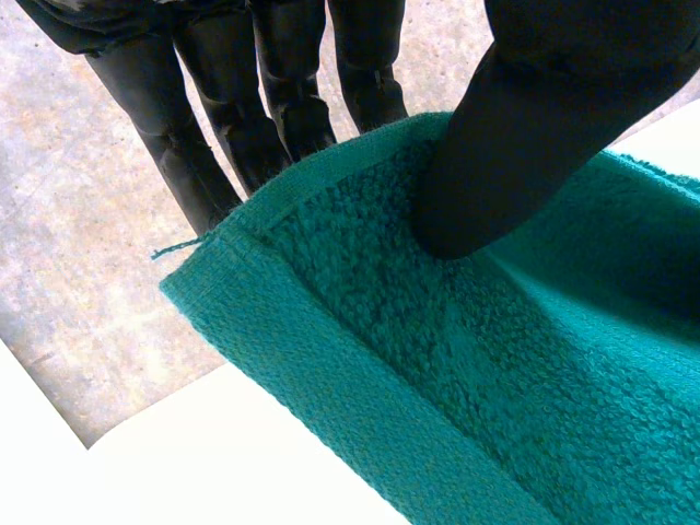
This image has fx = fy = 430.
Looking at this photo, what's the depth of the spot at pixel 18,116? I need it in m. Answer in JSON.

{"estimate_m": 0.535}

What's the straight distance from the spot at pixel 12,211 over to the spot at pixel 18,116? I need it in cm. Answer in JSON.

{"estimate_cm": 12.0}

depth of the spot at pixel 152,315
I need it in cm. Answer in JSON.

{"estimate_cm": 61.3}

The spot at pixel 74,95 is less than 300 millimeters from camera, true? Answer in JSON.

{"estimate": false}

